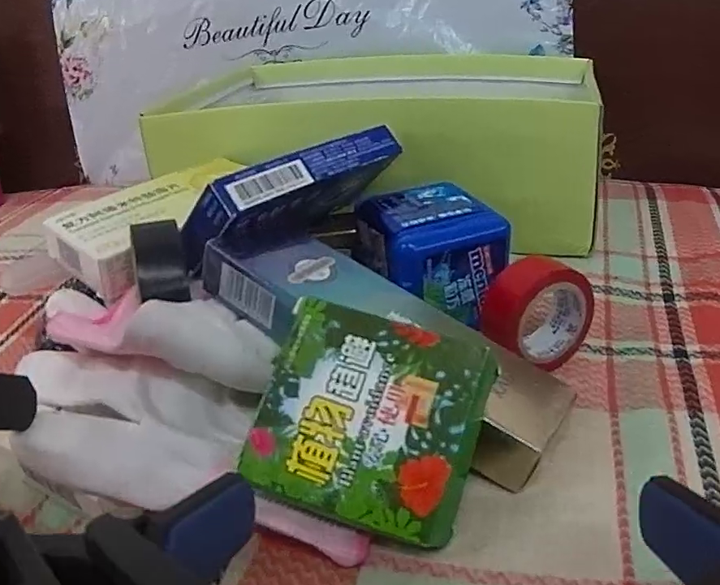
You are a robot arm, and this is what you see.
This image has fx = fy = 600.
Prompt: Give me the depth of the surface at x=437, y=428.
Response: about 16 cm

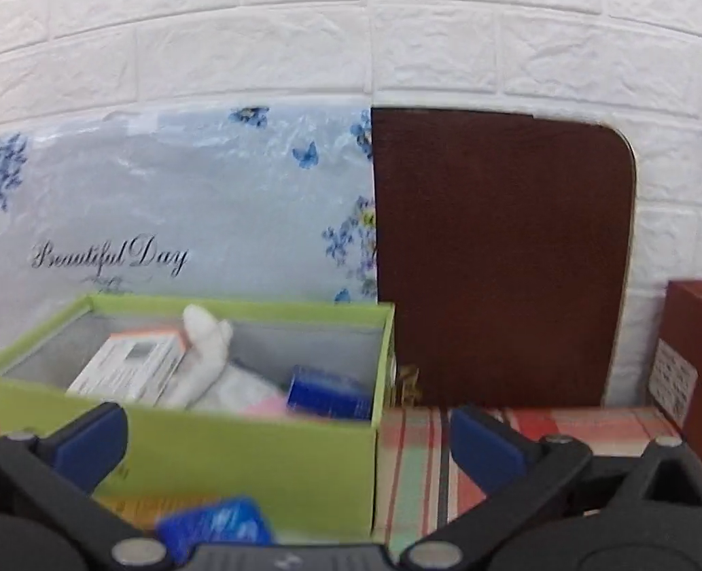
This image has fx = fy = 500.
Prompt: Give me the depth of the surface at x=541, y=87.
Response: about 36 cm

